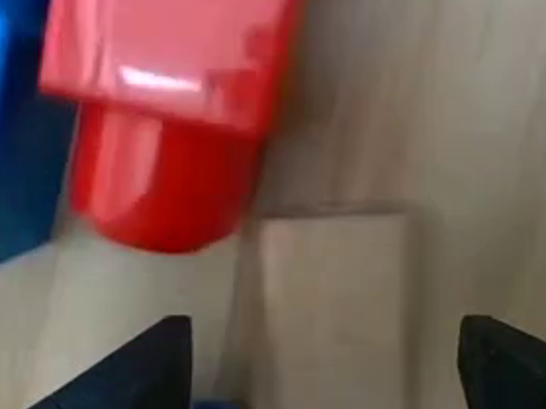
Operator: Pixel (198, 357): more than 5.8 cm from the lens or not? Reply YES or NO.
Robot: YES
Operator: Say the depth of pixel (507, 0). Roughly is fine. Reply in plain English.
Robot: Pixel (507, 0) sits about 11 cm away.
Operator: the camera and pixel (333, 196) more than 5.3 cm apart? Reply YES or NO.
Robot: YES
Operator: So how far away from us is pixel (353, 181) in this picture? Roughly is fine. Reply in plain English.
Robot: 12 cm or so.
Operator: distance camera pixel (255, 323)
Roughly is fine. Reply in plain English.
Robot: 12 cm or so.
